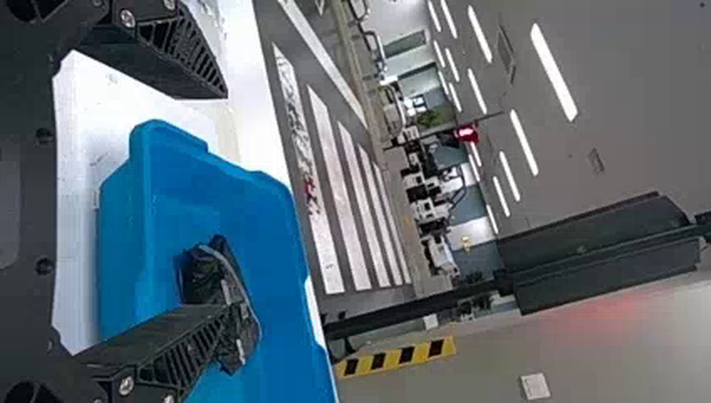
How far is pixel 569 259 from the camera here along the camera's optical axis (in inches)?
57.68

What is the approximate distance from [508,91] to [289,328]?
6595 mm

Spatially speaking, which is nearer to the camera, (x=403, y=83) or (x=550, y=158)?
(x=550, y=158)

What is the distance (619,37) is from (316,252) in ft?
9.765

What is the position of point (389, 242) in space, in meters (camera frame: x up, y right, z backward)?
(-0.671, 0.449, -5.728)

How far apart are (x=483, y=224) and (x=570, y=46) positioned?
6.647 meters

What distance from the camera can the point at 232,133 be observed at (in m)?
0.536

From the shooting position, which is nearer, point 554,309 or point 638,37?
point 554,309

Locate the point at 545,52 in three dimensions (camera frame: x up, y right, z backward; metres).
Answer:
(1.738, 2.182, -4.275)

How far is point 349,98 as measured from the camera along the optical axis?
20.791ft

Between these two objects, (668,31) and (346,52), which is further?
(346,52)

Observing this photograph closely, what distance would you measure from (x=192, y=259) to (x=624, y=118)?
3.885 metres

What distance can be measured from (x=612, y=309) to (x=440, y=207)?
7825 mm

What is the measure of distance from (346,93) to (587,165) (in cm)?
373.4

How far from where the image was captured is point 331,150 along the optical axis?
397.6 centimetres

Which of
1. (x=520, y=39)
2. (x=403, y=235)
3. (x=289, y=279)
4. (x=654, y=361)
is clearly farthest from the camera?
(x=403, y=235)

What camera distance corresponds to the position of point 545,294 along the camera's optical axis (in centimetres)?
154.5

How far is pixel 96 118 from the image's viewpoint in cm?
31.7

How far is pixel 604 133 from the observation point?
11.975 ft

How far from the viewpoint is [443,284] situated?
741.2 centimetres

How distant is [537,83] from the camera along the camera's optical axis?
16.141 feet

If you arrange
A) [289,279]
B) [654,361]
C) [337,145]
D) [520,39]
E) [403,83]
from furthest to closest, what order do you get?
[403,83]
[520,39]
[337,145]
[654,361]
[289,279]

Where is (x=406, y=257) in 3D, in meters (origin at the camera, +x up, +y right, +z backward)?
(-1.105, 0.867, -6.965)
